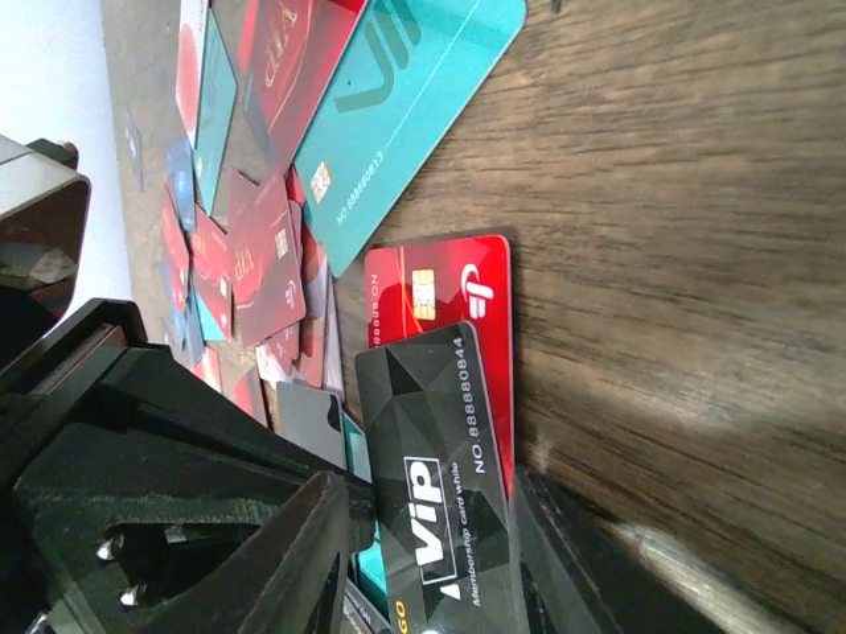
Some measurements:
Is the red card at x=424, y=287 within the 2 cm mark from the gripper's fingertips when measured in a straight line? (Y/N)
Answer:
N.
Judging by the image, which way, down or up, should the red card at x=424, y=287 go to reach the black VIP credit card at x=442, y=515?
Answer:
Down.
